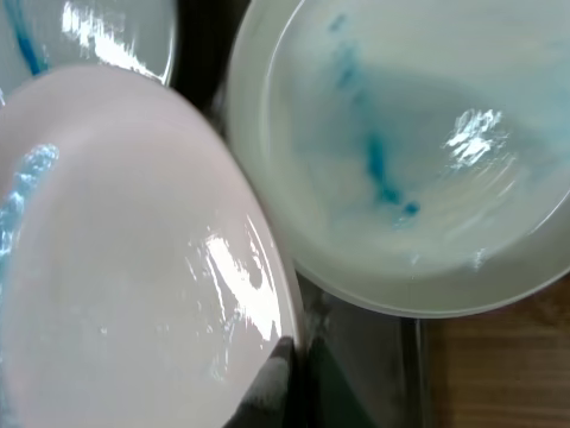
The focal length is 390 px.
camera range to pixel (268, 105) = 21.8 centimeters.
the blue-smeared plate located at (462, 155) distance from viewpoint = 19.0 centimeters.
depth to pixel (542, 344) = 20.0 centimeters.
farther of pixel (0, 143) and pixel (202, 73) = Pixel (202, 73).
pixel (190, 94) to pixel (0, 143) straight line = 10.9 centimeters.
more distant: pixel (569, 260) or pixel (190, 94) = Pixel (190, 94).
